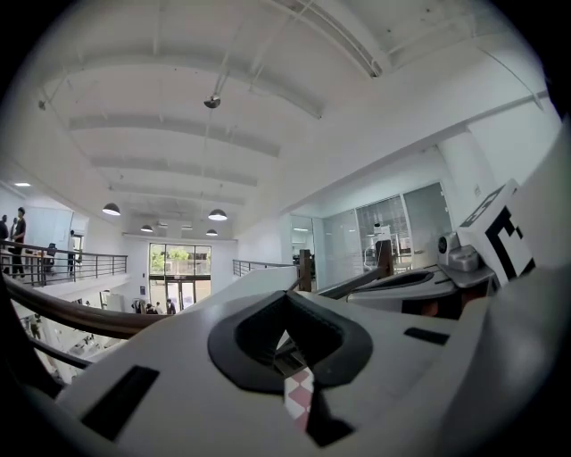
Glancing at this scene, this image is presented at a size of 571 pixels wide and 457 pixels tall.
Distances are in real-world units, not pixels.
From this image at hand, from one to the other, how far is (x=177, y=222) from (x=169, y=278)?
9.829 ft

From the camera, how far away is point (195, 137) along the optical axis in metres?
2.318

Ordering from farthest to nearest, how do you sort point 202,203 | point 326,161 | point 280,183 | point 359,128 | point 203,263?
point 203,263 > point 202,203 > point 280,183 > point 326,161 > point 359,128

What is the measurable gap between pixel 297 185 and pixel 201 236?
5356 millimetres

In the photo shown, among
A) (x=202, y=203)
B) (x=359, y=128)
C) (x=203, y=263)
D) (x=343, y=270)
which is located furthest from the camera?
(x=203, y=263)

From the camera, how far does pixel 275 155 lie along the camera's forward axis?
3.112 m

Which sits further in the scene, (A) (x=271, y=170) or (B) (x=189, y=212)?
(B) (x=189, y=212)

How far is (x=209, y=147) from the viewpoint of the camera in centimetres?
269.9

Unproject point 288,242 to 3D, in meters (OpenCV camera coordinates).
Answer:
(0.087, 0.389, 3.557)

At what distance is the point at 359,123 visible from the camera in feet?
4.709

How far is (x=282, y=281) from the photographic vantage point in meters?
2.115

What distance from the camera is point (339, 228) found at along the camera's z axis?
3.953 m

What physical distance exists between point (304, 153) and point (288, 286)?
2457mm

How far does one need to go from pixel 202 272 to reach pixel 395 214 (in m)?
8.030

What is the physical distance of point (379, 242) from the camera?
1.312 metres

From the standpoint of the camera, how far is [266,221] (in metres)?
3.987

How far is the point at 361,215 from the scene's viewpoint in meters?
3.413

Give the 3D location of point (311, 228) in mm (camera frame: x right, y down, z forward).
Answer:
(871, 41, 4382)

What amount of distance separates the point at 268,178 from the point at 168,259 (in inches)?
246.67

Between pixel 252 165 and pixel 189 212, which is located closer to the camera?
pixel 252 165

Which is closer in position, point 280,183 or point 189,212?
point 280,183

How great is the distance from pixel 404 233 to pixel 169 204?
7.888m

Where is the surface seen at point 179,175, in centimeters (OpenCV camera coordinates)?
(-317.8, -158.0, 330.8)
